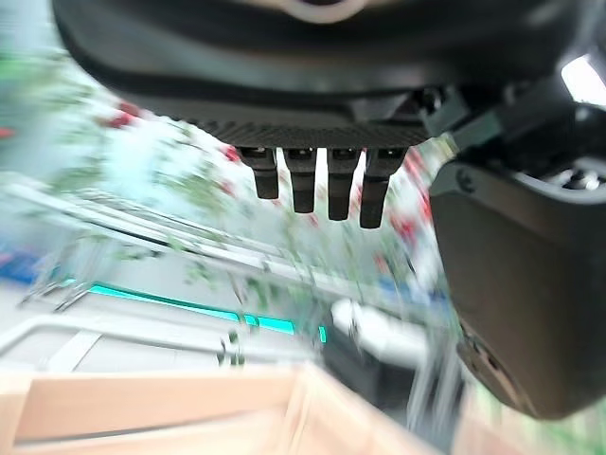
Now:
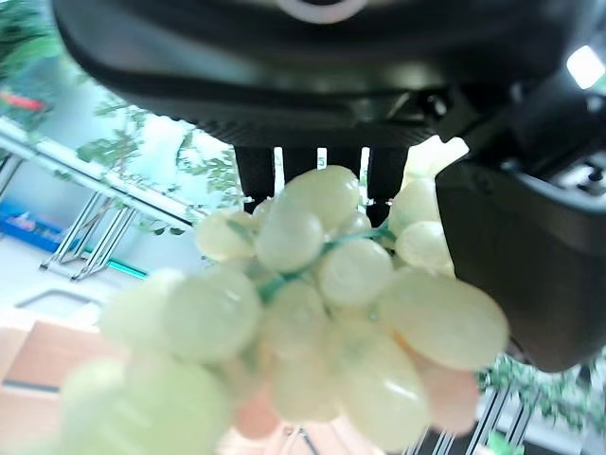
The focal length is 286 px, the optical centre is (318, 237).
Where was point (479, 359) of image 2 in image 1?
moved
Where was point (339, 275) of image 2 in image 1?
moved
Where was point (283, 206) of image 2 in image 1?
moved
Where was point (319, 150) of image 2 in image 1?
on the gripper
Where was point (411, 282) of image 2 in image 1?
moved
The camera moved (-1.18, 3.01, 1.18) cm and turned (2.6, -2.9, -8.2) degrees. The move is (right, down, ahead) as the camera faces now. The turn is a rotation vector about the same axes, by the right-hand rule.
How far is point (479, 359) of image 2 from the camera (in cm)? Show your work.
Same point in image 1: it moved, so can't triangulate
Depth ≈ 8.7 cm
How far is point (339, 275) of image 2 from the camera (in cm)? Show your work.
Same point in image 1: it moved, so can't triangulate
Depth ≈ 9.3 cm
